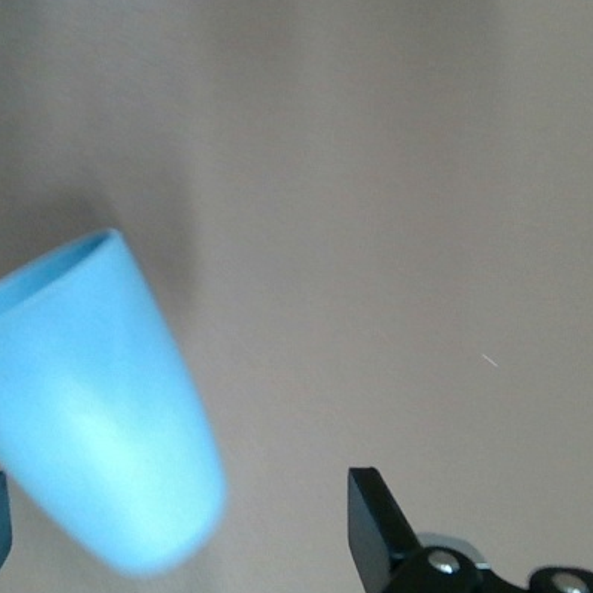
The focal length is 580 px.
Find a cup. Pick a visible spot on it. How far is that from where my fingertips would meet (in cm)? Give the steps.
Where the fingertips would meet: at (180, 481), depth ≈ 16.4 cm
Cup: at (60, 367), depth ≈ 16.1 cm
Forward = object depth - fingertip depth = 16.1 - 16.4 = -0.3 cm
Right of the fingertips ≈ -3.3 cm
Down from the fingertips ≈ -3.3 cm
Straight-line distance = √(forward² + right² + down²) = √((-0.3)² + (-3.3)² + (-3.3)²) = 4.7 cm
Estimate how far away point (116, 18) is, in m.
0.237
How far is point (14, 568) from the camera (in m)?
0.232
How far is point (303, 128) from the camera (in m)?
0.261
